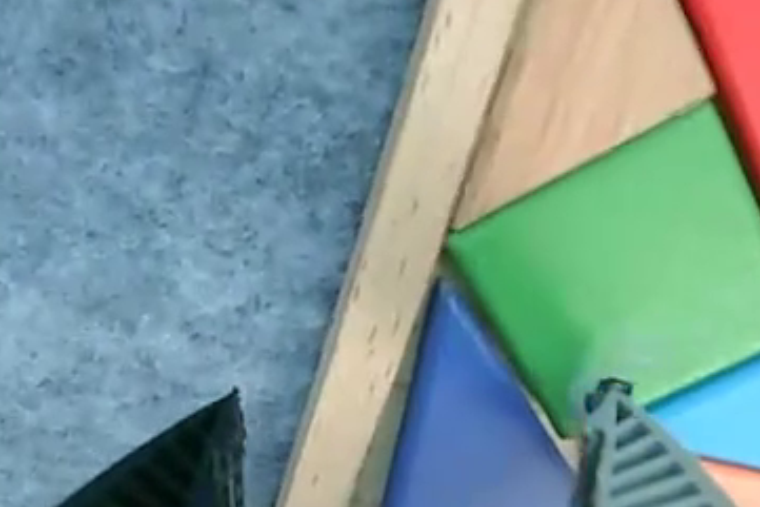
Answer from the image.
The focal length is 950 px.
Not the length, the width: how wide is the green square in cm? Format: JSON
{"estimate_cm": 3.4}
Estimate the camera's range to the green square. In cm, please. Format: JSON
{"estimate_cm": 11.9}
